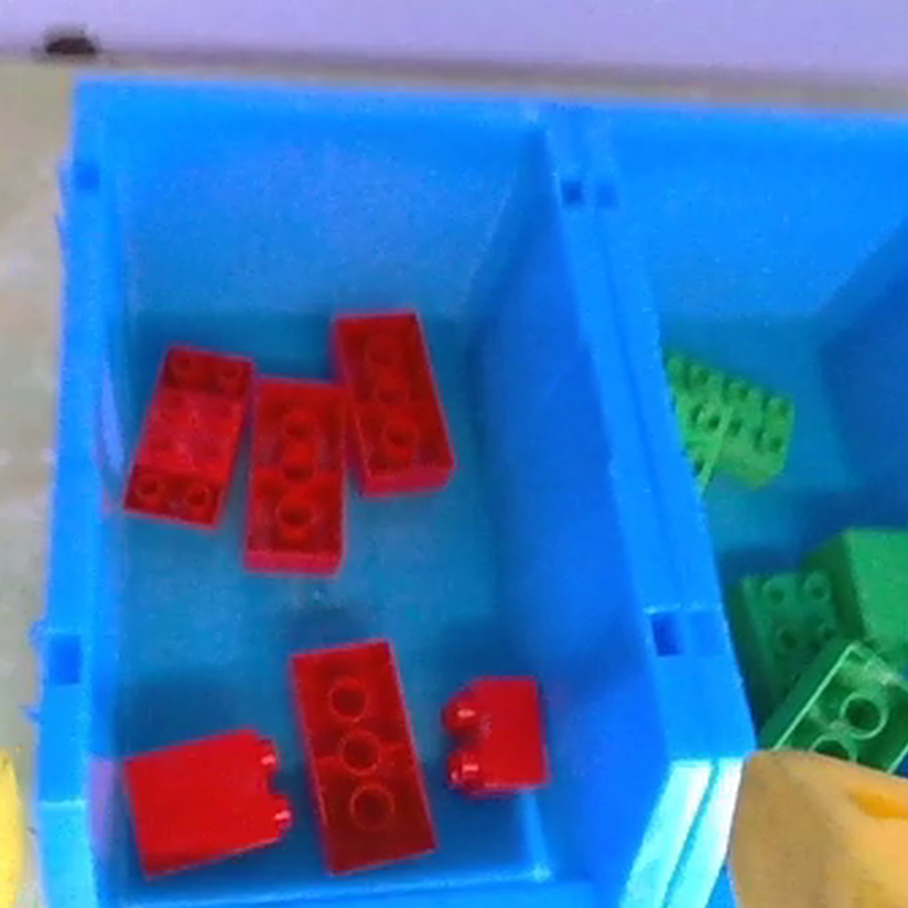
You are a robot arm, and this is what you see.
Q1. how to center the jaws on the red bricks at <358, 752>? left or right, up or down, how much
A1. 0.6 cm left and 17.7 cm down

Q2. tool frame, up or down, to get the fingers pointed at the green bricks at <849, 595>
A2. down

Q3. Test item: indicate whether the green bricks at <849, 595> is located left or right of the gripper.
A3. right

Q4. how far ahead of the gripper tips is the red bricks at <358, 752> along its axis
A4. approx. 16.1 cm

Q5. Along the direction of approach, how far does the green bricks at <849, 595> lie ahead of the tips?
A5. approx. 21.8 cm

